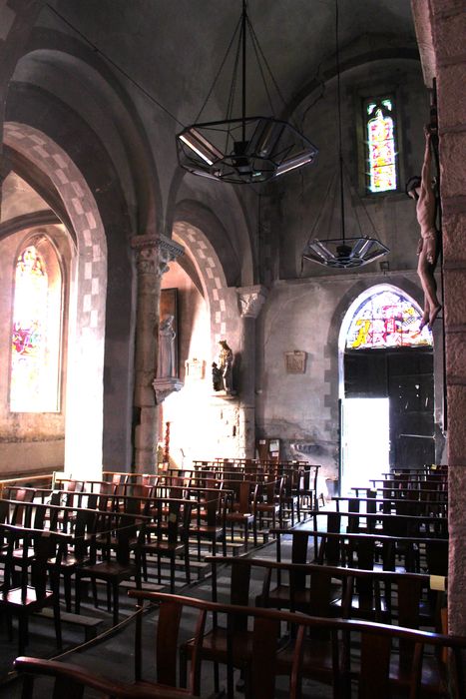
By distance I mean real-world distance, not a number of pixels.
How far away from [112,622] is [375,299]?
480 inches

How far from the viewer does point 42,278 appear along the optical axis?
17.5m

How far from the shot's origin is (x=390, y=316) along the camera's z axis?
15.5m

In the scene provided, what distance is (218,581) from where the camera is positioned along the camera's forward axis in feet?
20.0

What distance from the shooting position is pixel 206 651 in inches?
124

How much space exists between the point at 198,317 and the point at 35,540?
1436 centimetres

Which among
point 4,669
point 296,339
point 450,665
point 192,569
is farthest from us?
point 296,339

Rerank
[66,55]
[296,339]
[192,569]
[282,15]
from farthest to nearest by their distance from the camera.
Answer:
[296,339], [282,15], [66,55], [192,569]

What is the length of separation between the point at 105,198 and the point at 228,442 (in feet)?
24.5

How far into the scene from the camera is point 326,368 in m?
15.4

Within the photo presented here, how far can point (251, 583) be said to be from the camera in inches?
240

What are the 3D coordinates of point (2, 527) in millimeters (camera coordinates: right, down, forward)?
(-1741, 1345, 4578)

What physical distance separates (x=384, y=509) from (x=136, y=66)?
852 cm

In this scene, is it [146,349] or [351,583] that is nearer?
[351,583]

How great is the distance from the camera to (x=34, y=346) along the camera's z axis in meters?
17.1

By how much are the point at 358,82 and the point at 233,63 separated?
4600 mm

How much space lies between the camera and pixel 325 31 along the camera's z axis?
14.7m

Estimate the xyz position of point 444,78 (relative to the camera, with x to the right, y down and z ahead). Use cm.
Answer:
(110, -141, 316)

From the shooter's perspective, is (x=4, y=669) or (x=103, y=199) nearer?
(x=4, y=669)

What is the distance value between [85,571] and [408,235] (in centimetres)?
1235

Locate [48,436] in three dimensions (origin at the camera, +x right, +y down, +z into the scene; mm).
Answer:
(-5111, 2417, 16781)

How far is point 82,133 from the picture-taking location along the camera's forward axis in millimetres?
10445

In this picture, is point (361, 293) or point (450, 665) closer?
point (450, 665)
